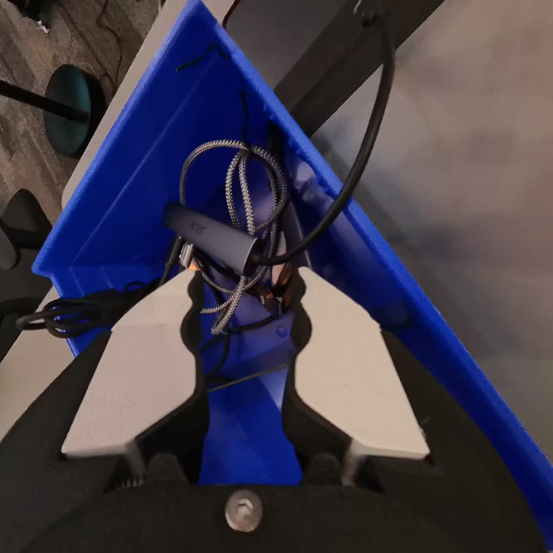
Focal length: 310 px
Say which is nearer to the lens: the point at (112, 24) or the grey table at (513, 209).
the grey table at (513, 209)
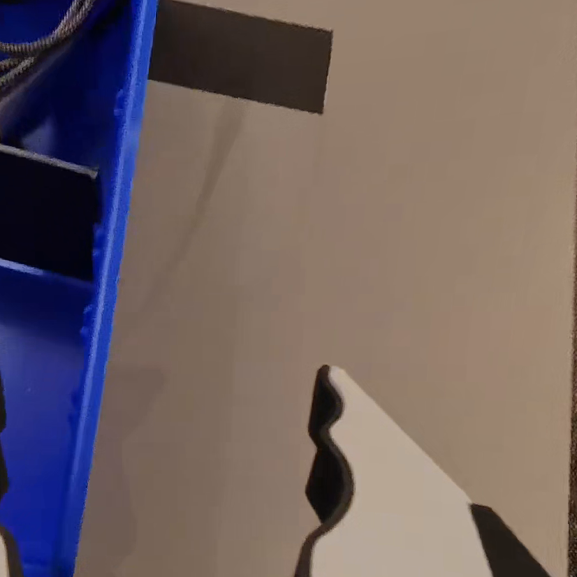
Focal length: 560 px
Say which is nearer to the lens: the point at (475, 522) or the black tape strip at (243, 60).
the point at (475, 522)
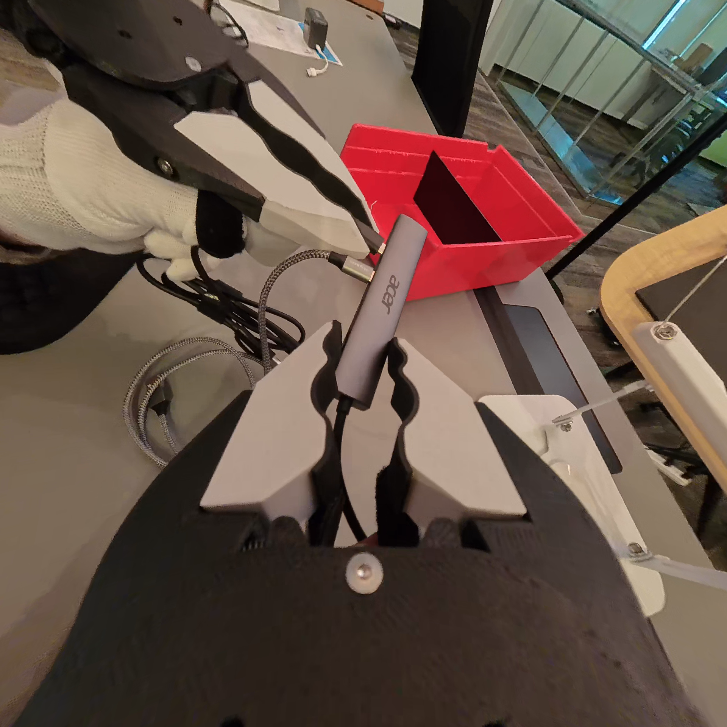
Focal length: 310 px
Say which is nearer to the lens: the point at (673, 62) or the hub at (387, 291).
the hub at (387, 291)
